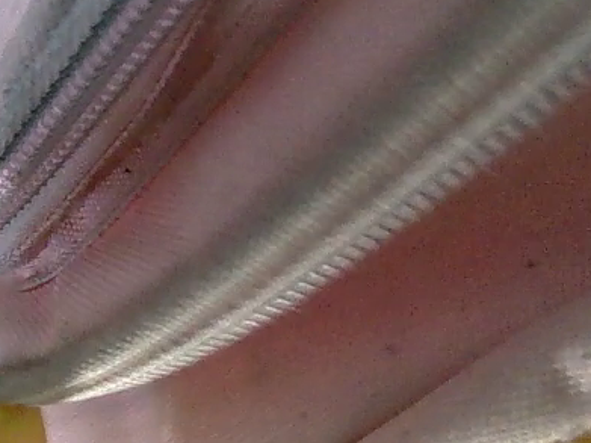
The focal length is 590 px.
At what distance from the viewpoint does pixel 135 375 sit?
0.086 meters

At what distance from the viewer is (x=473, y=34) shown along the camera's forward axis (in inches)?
2.67

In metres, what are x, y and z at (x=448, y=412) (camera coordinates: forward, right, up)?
(0.077, 0.019, -0.024)

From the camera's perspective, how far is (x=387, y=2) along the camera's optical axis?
7.1 cm

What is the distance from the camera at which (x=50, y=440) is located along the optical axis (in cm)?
9.1

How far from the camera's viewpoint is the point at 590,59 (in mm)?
68

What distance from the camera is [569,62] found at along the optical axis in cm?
6.9

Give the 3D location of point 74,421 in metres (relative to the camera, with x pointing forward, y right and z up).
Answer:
(0.091, -0.035, -0.032)

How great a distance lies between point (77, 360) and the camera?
0.085 m

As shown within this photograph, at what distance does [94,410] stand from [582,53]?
8.2cm

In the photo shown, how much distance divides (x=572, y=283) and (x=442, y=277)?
0.049 feet

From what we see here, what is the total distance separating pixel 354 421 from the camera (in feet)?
0.267

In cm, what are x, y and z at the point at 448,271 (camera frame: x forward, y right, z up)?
(8.0, 2.0, -0.6)

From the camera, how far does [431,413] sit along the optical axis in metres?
0.078
